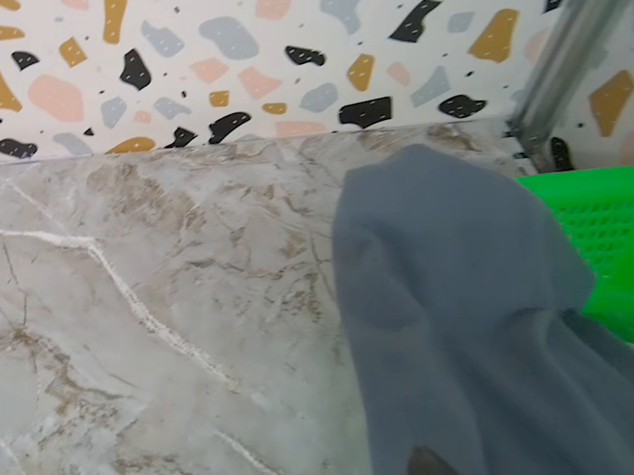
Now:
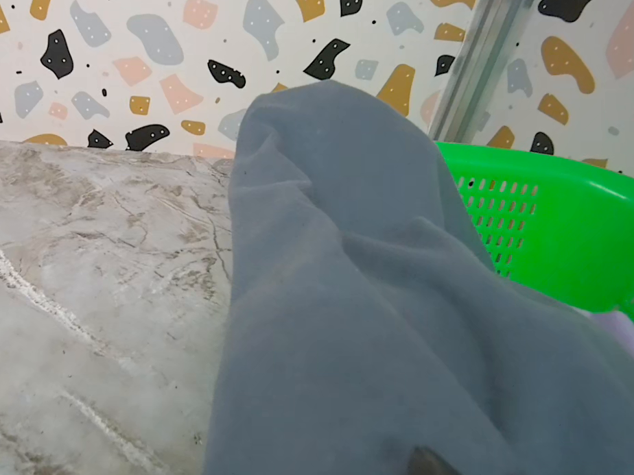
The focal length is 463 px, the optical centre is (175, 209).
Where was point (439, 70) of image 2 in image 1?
[549, 7]
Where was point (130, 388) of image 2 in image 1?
[266, 422]
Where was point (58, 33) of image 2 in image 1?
[133, 52]
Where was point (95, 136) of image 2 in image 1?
[180, 132]
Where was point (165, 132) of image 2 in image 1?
[247, 117]
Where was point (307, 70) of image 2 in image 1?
[393, 36]
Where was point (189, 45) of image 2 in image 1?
[264, 37]
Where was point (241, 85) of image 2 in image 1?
[321, 62]
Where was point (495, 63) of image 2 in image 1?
out of view
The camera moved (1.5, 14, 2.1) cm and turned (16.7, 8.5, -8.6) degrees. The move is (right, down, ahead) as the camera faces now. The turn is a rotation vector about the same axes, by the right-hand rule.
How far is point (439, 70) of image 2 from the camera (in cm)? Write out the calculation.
Match in image 1: (549, 7)
Lens distortion: small, but non-square pixels can throw off triangulation
Depth by eye ≈ 46.6 cm
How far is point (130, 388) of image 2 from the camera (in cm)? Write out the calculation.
Match in image 1: (266, 422)
Lens distortion: small, but non-square pixels can throw off triangulation
Depth by eye ≈ 25.2 cm
